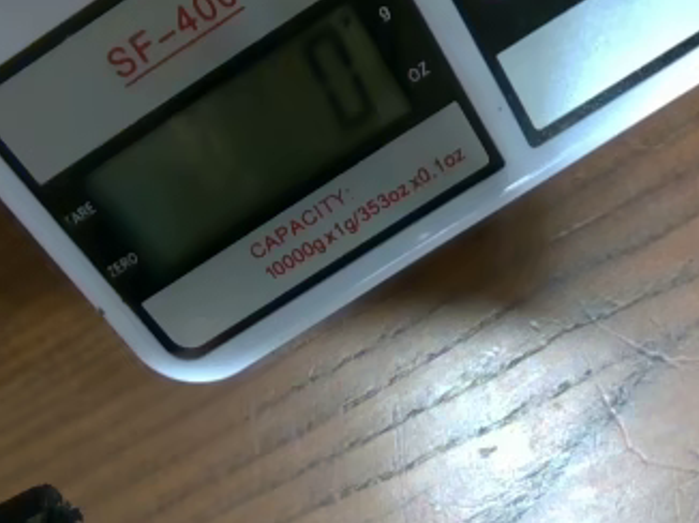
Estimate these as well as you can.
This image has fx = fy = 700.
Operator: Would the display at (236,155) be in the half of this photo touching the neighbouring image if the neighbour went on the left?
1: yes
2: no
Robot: 1
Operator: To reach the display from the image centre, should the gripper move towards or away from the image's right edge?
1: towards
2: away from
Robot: 2
